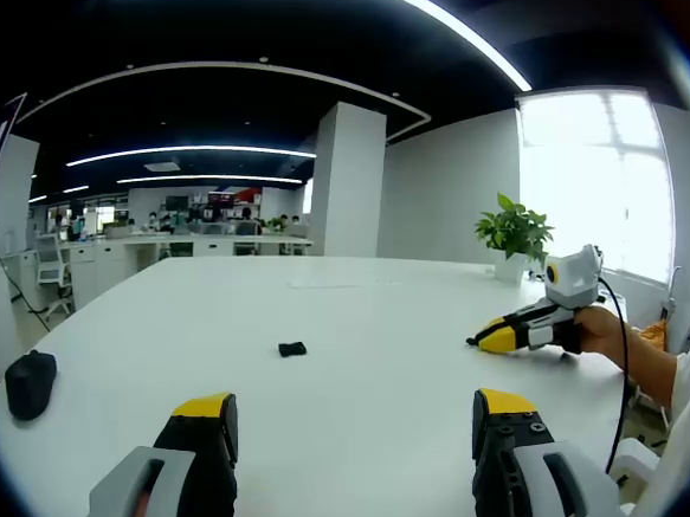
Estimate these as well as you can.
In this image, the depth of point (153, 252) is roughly 2272 millimeters.
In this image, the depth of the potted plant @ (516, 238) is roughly 864 millimeters.
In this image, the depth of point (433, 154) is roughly 3203 millimeters.
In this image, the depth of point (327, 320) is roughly 368 millimeters.
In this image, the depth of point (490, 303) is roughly 526 millimeters.
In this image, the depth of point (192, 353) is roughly 222 millimeters.
